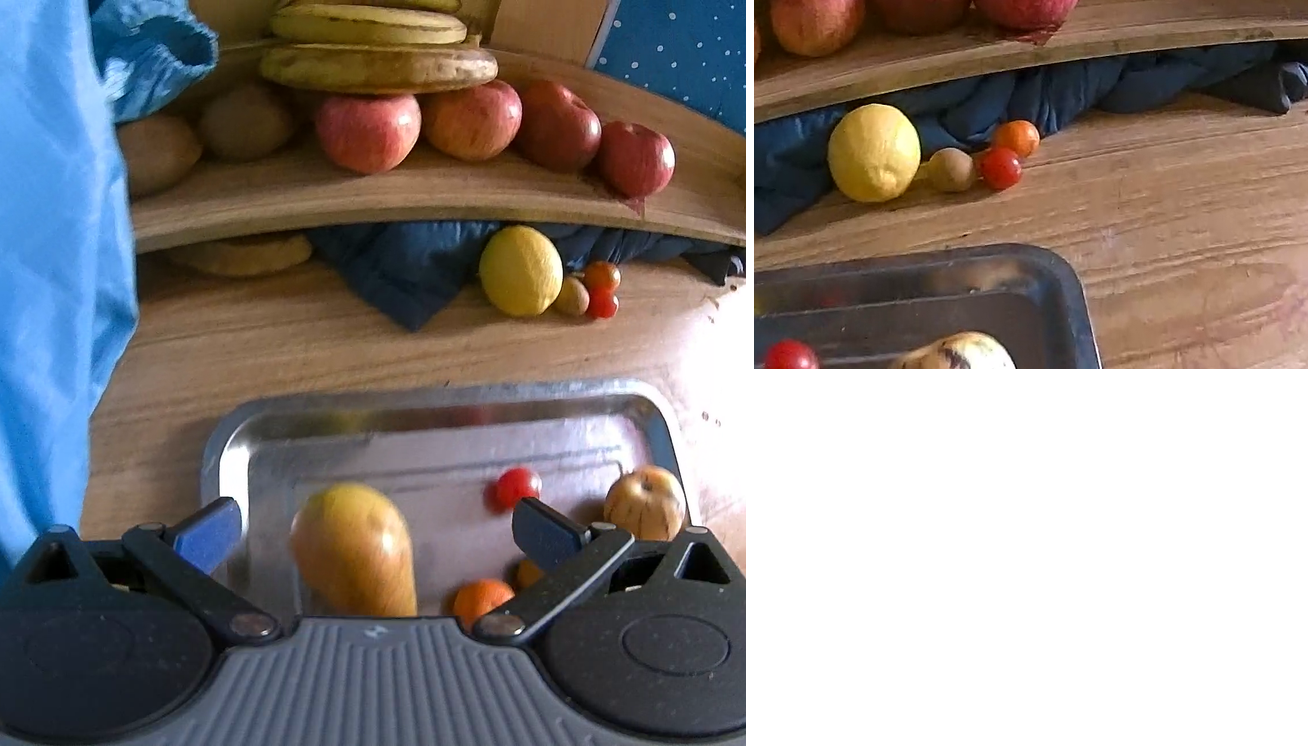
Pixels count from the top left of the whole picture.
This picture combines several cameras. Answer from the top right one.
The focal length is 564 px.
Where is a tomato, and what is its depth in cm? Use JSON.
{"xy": [790, 364], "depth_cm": 24.9}
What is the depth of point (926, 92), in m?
0.350
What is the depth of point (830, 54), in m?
0.364
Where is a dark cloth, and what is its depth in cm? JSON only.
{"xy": [1125, 87], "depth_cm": 37.5}
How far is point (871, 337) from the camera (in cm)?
27.6
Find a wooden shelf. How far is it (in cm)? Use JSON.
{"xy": [1125, 42], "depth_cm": 33.5}
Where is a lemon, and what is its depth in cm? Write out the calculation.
Pixel: (876, 152)
Edges: (874, 103), (874, 204)
Size in the image = 204 - 103 = 101 px
True size: about 6.2 cm
Distance = focal length * true size / size in the image = 564 * 6.2 / 101 = 34.6 cm
